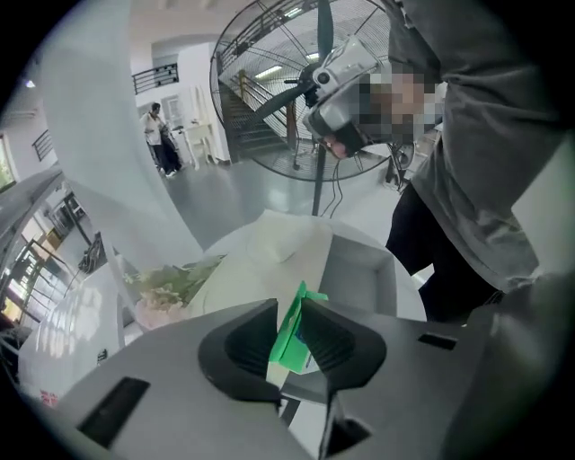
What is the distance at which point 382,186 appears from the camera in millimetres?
1846

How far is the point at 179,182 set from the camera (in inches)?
73.05

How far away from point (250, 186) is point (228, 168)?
0.764 metres

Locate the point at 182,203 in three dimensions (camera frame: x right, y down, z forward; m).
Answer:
(-1.370, -0.356, 1.503)

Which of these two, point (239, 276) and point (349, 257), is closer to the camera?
point (239, 276)

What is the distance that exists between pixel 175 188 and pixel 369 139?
2.543 meters

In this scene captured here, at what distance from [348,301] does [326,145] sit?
241mm

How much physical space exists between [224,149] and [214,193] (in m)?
0.881

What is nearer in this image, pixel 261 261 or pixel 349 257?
pixel 261 261

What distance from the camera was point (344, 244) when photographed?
0.239m

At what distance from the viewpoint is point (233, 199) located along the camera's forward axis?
1539 mm

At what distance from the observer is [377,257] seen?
8.95 inches

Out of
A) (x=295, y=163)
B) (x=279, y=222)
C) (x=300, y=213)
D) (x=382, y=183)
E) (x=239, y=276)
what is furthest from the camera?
(x=382, y=183)

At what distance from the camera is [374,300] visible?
20.2 centimetres

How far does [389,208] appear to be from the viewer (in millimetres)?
1509

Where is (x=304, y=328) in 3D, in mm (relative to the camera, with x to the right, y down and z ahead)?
(14, 82, 98)

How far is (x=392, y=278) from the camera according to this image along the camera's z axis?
7.33 inches
